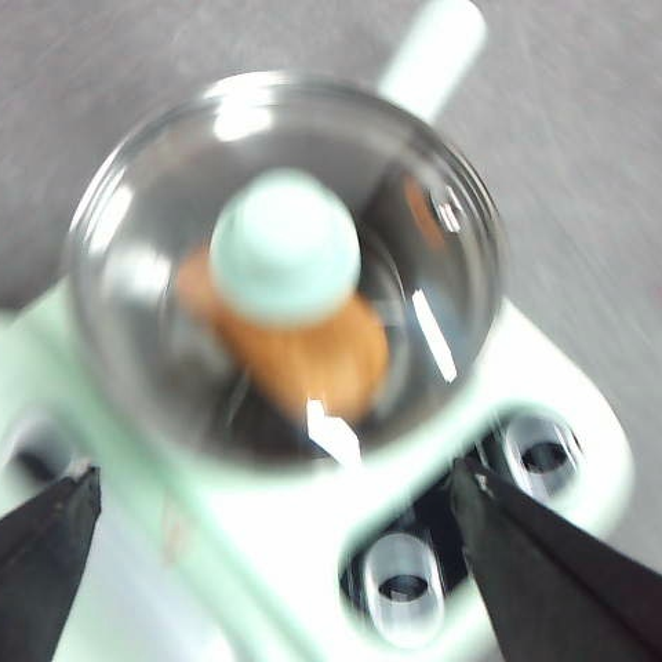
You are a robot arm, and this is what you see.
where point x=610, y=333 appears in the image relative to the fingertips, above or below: Above
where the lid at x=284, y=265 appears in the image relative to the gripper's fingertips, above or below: Above
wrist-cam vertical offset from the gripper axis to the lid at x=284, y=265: Up 0.9 in
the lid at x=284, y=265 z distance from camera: 7.5 in
